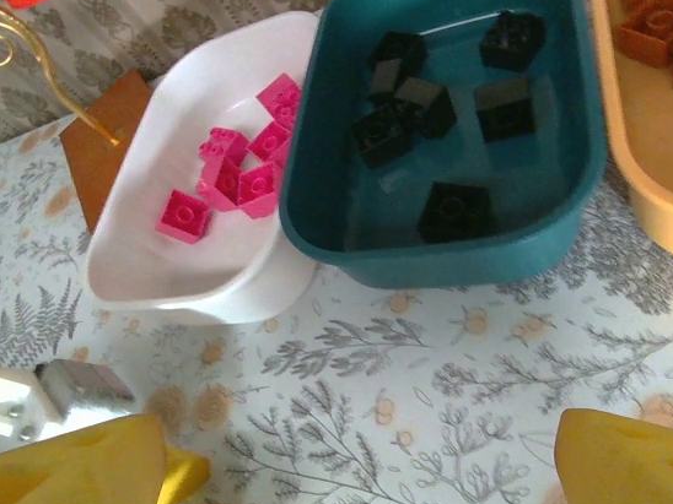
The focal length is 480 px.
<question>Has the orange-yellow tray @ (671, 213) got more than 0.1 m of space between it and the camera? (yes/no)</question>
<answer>yes</answer>
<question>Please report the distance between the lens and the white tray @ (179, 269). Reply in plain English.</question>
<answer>Seen from the camera, the white tray @ (179, 269) lies at a depth of 0.383 m.</answer>
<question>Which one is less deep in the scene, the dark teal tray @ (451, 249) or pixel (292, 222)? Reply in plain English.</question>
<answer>Between the dark teal tray @ (451, 249) and pixel (292, 222), the one that comes first in depth is the dark teal tray @ (451, 249).</answer>
